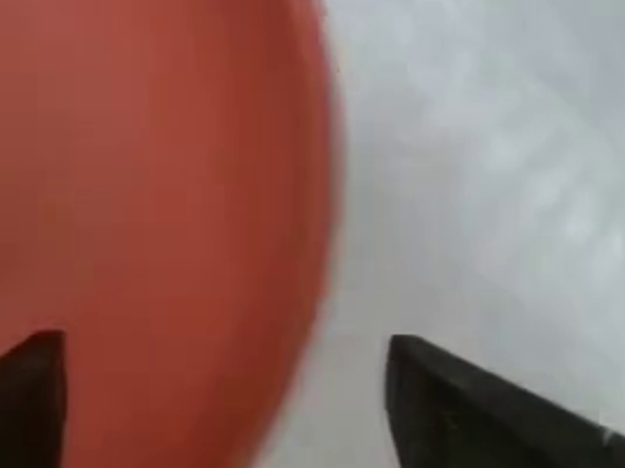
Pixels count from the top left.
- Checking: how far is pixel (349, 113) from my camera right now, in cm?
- Roughly 16.1 cm.
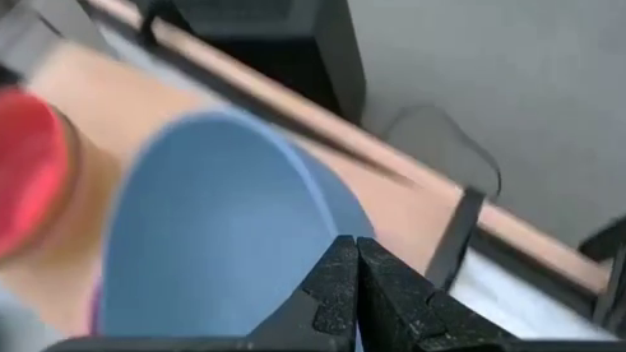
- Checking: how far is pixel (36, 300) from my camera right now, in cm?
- Roughly 28.6 cm.
